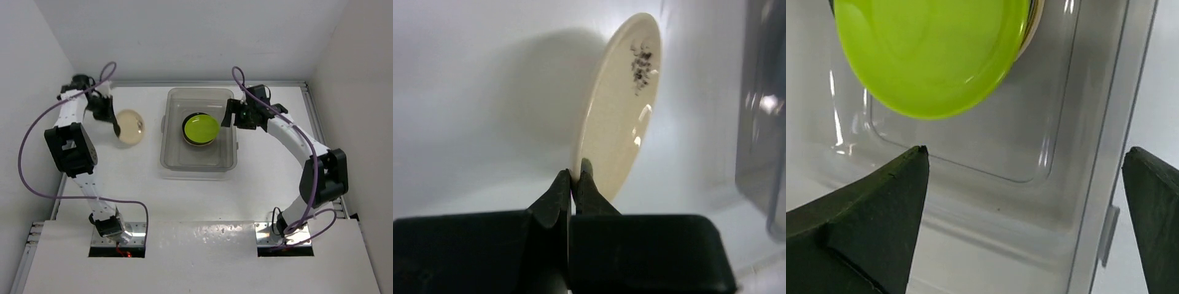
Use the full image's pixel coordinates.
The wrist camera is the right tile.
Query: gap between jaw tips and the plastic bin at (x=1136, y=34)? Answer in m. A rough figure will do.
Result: 0.16 m.
